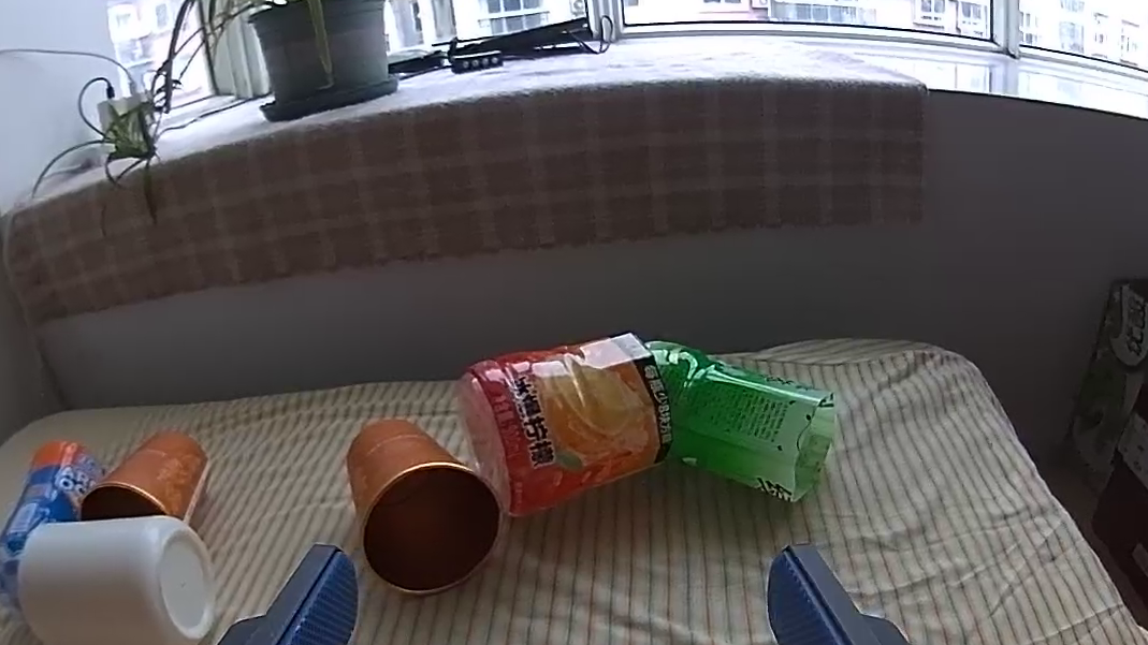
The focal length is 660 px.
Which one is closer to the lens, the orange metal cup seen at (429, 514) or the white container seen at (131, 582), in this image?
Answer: the white container
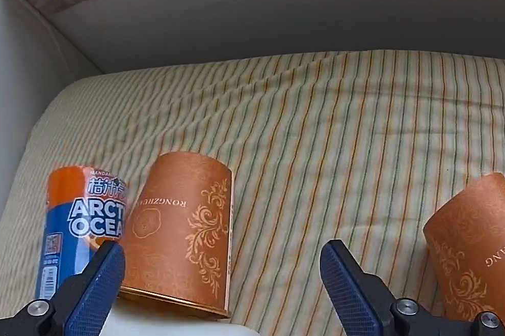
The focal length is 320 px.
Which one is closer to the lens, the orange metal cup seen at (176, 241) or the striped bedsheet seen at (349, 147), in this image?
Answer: the orange metal cup
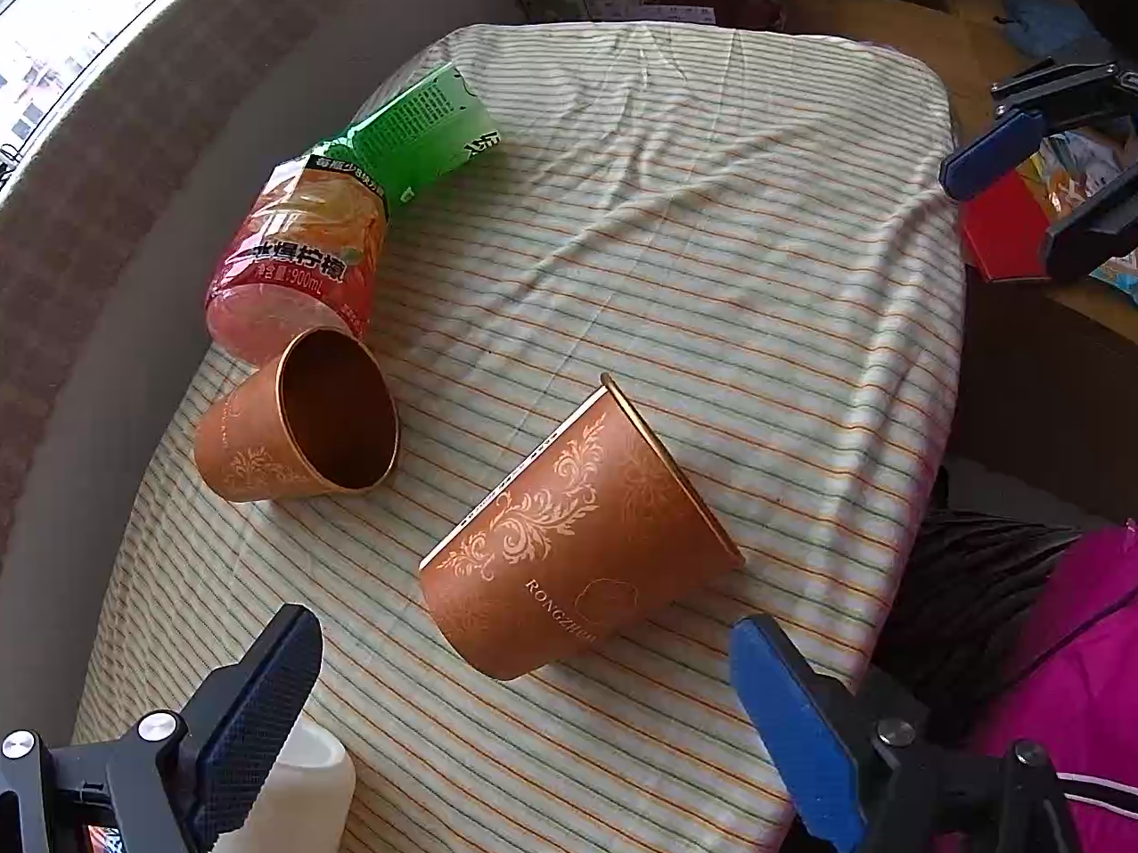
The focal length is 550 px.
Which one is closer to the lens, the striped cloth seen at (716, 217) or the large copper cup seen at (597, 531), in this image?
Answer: the large copper cup
